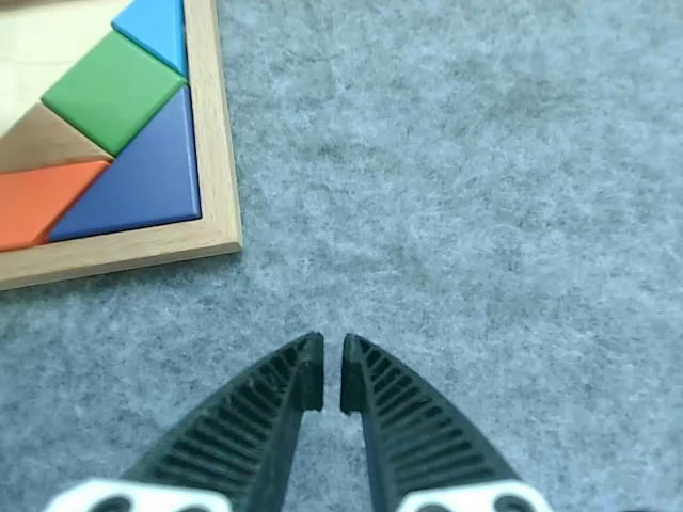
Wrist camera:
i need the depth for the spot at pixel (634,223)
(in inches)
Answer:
~6 inches
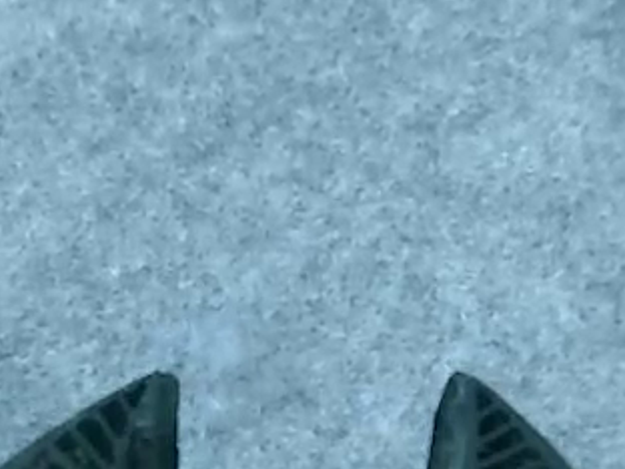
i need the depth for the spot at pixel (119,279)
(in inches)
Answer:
~6 inches
